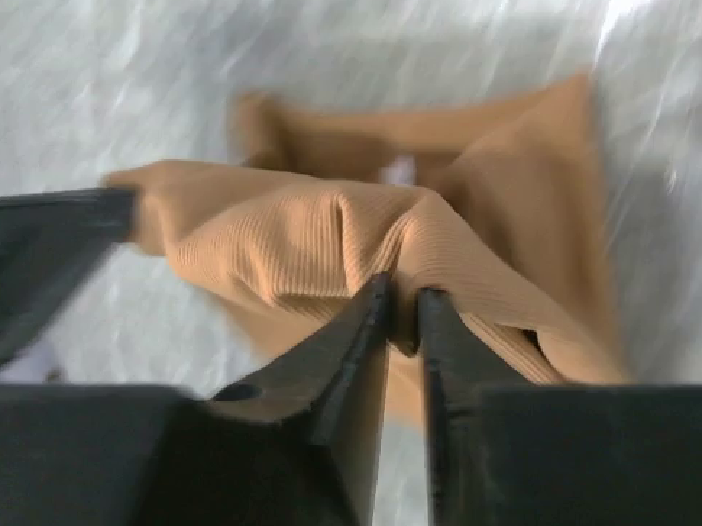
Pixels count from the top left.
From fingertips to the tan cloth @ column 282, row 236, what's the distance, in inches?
2
